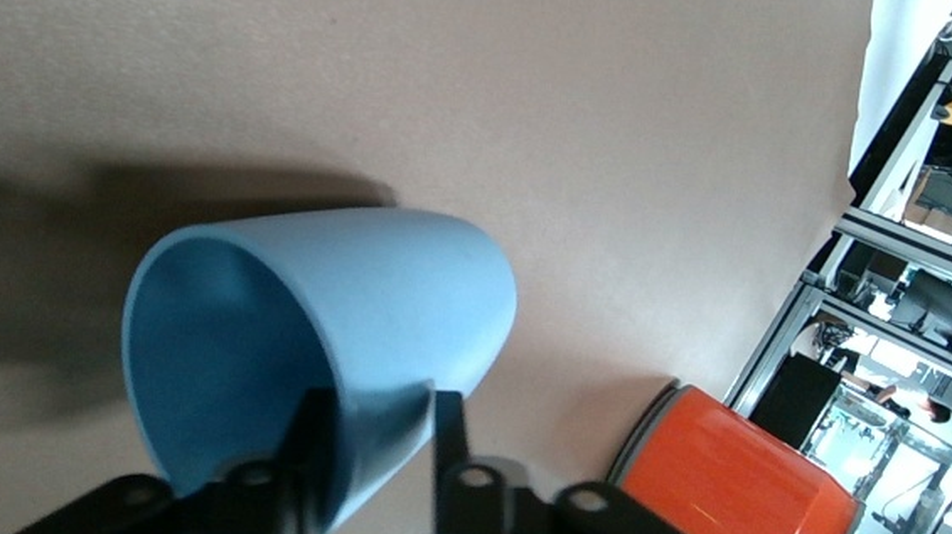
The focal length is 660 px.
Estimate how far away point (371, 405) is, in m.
0.14
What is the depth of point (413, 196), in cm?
23.3
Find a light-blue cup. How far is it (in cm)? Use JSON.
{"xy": [376, 305], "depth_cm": 14.7}
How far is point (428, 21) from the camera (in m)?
0.20
